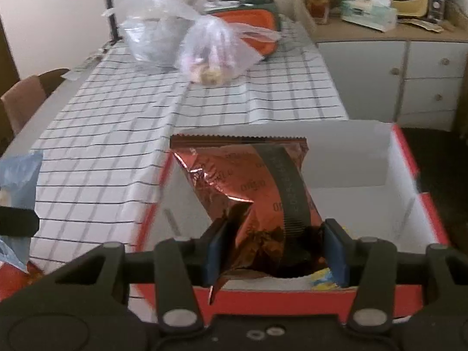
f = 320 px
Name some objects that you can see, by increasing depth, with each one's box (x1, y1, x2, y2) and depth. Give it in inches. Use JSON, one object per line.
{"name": "red and white box", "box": [135, 121, 448, 321], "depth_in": 16.9}
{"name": "clear plastic bag", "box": [176, 15, 281, 86], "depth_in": 26.0}
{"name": "orange container", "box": [213, 8, 278, 57], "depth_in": 27.9}
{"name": "tissue box", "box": [341, 0, 397, 32], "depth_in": 35.0}

